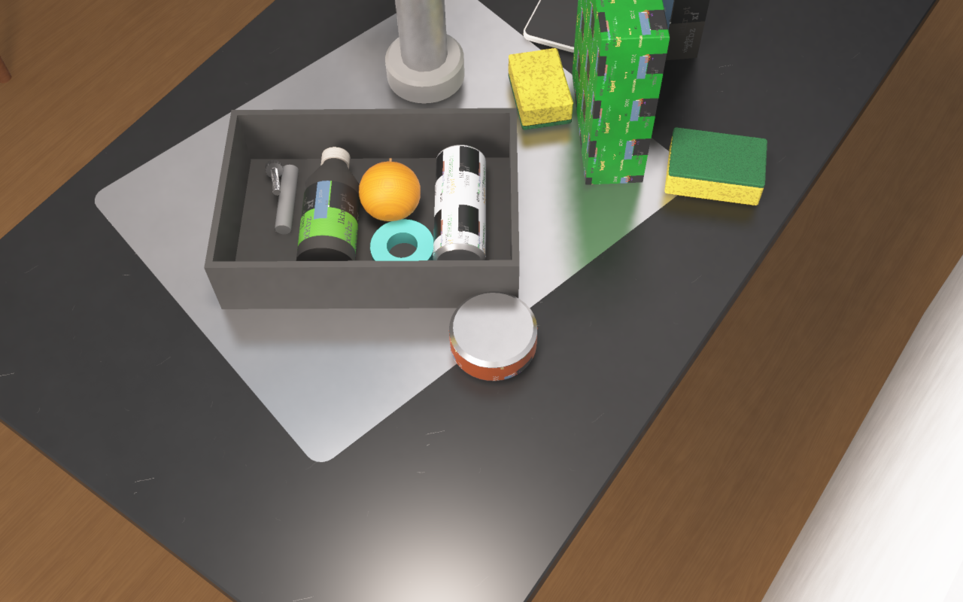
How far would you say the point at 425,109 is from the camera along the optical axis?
1.098 metres

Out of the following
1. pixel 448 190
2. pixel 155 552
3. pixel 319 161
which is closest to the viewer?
pixel 448 190

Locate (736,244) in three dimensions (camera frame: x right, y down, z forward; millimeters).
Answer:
(267, -59, 1093)

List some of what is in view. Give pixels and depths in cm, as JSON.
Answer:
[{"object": "box", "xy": [618, 85], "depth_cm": 100.7}]

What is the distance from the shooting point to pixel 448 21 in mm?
1273

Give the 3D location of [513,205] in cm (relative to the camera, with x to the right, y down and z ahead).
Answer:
(3.1, -9.4, 102.9)

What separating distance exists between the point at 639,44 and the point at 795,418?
96.0 cm

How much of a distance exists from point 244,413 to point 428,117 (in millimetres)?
360

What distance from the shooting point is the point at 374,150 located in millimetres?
1144

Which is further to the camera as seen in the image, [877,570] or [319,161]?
[319,161]

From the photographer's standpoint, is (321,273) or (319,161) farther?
(319,161)

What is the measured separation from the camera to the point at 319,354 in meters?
1.029

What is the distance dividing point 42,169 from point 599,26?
1.444 m

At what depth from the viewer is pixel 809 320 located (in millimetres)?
1834

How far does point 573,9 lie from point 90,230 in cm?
61.7

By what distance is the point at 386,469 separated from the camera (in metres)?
0.965

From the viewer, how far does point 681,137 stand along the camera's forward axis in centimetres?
112.3

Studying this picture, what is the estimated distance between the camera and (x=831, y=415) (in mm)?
1736
